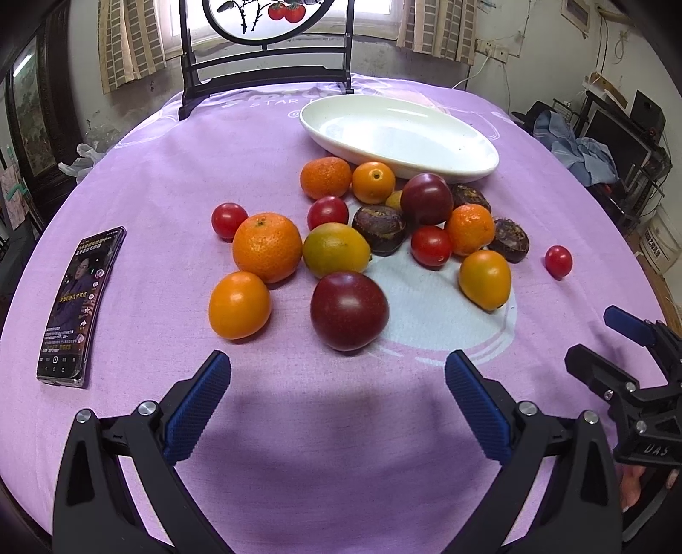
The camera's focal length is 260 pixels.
### Depth to the plate @ x=401, y=135, please. Roughly is fine. Write numbers in words.
Thirty-one centimetres.

### What's the distance to the biggest @ x=267, y=247 from the camera position? Roughly is fine. Write numbers in words.
Fifteen centimetres.

### How far off is the surface at x=498, y=386 from whoever took this picture? Roughly is fine. Write numbers in words.
Eight centimetres.

### Depth to the surface at x=156, y=344, please. Roughly is fine. Write numbers in words.
Fourteen centimetres.

